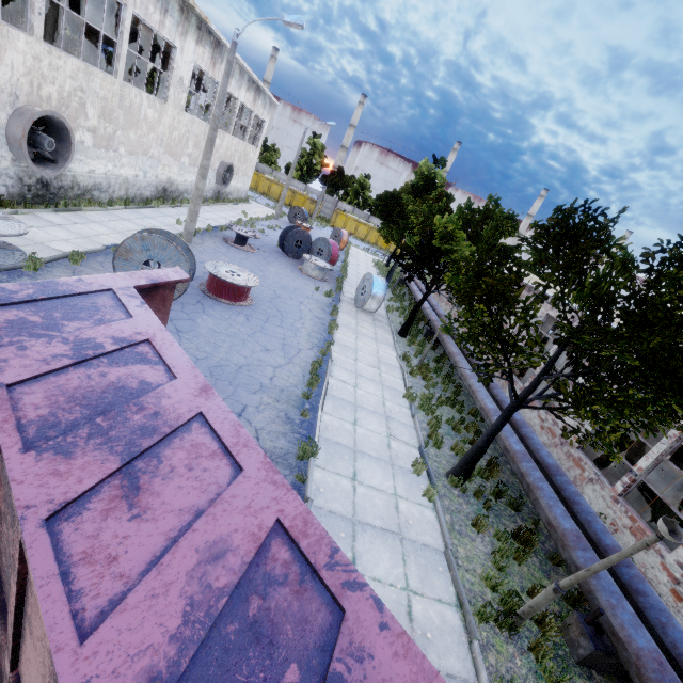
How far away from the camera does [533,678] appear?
5344 millimetres

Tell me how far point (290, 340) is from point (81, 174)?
40.1 ft

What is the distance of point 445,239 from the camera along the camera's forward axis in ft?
48.1

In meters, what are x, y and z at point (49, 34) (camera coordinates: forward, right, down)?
(14.45, -12.35, -12.98)

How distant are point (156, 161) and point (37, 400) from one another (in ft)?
72.0

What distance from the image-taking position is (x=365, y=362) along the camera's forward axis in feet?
43.3

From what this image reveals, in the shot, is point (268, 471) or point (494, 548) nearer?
point (268, 471)

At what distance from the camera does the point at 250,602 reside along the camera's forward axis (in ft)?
6.13

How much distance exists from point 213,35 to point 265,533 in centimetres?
2707

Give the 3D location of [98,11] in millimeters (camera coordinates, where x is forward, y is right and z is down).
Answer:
(30062, -21373, -29076)

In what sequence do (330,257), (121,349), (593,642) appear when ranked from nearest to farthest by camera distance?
(121,349) → (593,642) → (330,257)

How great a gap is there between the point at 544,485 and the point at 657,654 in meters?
3.25

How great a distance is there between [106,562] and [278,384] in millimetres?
7724

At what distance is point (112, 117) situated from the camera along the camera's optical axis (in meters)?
15.2

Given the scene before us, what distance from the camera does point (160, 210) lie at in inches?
789

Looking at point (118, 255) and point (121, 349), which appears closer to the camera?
point (121, 349)

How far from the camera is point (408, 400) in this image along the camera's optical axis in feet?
37.8

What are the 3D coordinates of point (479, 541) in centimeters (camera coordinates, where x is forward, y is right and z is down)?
(743, 301, 435)

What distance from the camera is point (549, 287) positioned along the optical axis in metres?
7.59

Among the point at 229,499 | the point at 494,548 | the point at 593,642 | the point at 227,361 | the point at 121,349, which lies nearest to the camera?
the point at 229,499

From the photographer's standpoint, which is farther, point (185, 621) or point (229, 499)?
point (229, 499)

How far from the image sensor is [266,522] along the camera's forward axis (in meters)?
2.28

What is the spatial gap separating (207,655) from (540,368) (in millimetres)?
15683
